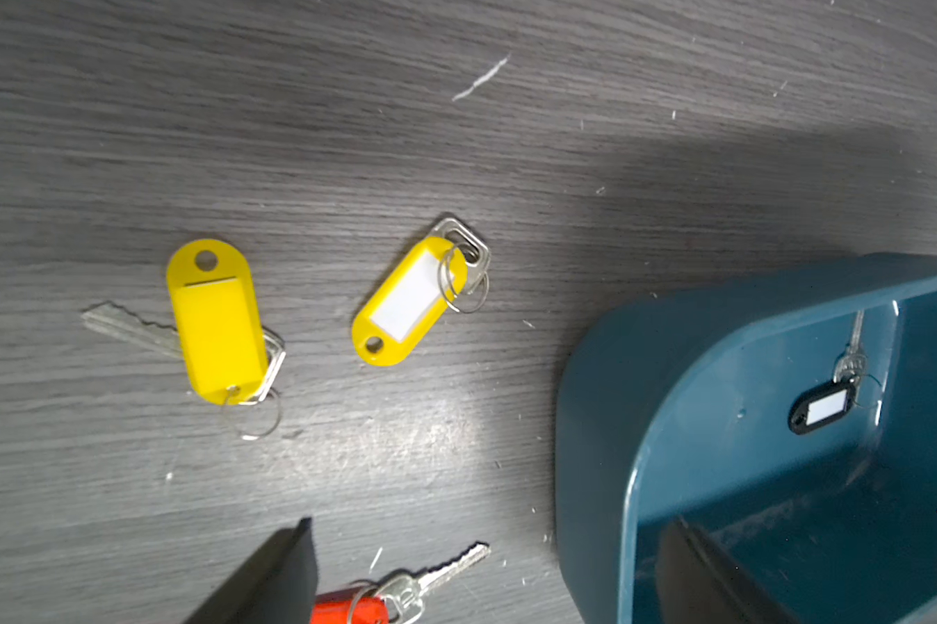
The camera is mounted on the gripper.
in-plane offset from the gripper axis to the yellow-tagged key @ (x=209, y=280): Left 8.0 centimeters; up 2.9 centimeters.
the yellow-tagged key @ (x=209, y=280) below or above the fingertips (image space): Above.
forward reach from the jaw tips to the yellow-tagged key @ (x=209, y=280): 6.4 centimeters.
